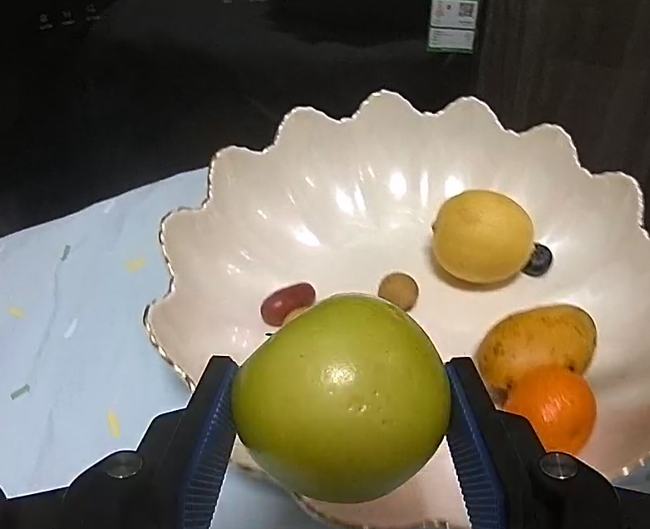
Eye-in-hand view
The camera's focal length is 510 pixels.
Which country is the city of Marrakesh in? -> Morocco
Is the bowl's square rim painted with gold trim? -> The bowl's rim is scalloped, not square, though it does have a gold-coloured edge.
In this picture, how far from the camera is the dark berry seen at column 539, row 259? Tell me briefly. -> Around 30.4 cm.
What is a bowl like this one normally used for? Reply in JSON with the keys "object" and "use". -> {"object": "bowl", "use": "holding or serving food"}
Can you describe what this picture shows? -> A gripper holds a smooth green fruit over a cream scalloped bowl containing several other small fruits, set on a light blue patterned surface.
